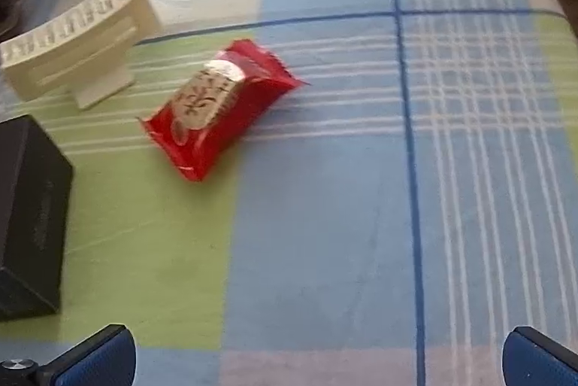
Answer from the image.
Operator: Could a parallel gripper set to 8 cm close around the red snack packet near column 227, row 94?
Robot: Yes.
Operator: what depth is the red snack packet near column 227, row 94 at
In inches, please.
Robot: 9.3 in from the camera.
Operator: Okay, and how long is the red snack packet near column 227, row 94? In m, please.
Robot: 0.067 m or so.
